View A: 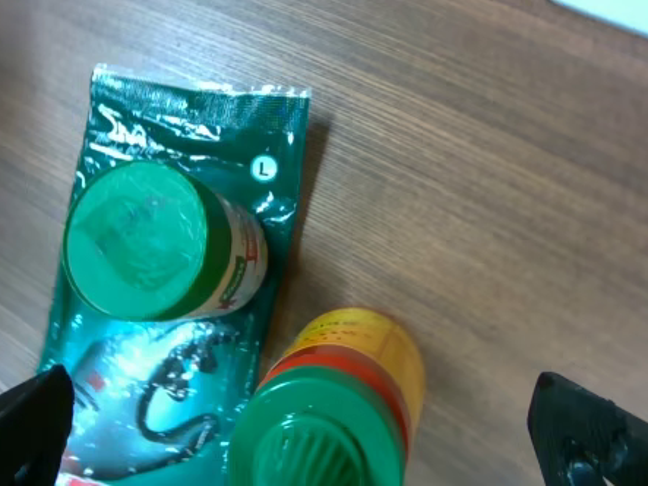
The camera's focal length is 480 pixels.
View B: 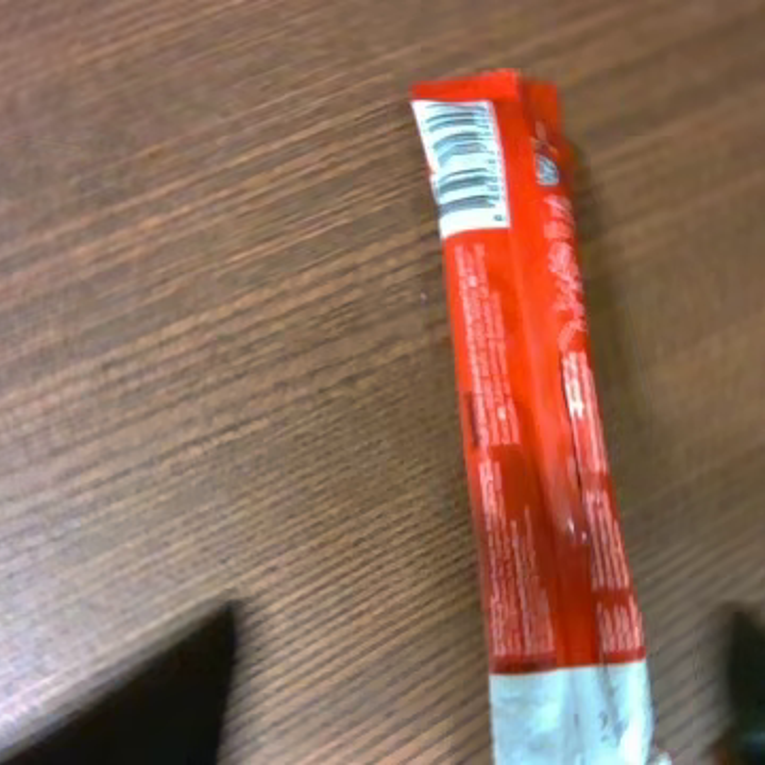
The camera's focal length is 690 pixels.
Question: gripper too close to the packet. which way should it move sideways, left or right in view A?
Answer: right

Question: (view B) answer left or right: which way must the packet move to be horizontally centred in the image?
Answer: left

